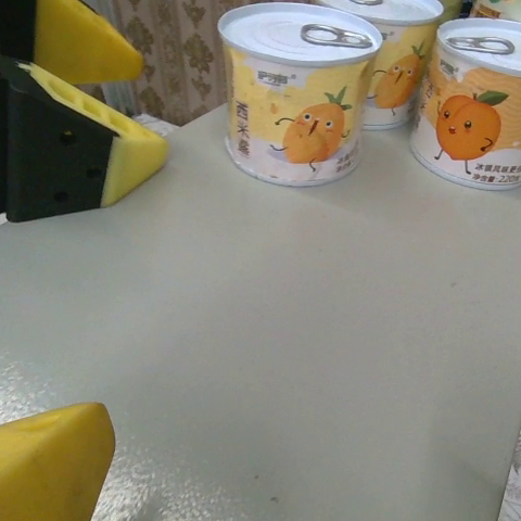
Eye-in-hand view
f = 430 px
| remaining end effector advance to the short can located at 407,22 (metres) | 0.178 |
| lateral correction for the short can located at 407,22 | right |
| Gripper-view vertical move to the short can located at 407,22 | up |
